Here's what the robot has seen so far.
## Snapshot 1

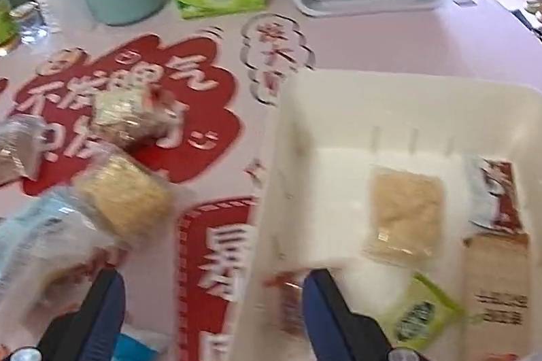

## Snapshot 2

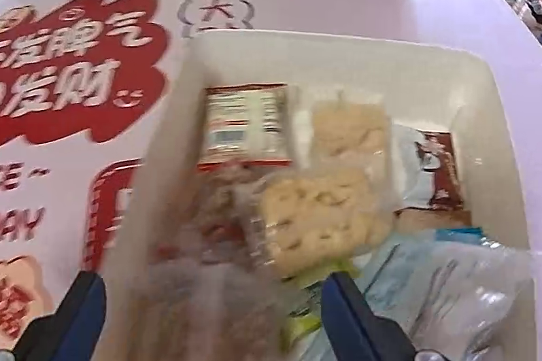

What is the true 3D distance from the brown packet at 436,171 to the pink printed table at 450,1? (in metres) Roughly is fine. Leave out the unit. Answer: 0.30
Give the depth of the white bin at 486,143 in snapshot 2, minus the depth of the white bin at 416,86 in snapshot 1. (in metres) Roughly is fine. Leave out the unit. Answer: -0.05
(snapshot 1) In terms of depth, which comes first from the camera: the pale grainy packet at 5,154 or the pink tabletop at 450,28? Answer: pale grainy packet
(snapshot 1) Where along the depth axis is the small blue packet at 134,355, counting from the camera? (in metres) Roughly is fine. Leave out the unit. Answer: 0.27
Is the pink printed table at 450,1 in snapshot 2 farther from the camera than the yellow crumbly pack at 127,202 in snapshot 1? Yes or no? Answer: yes
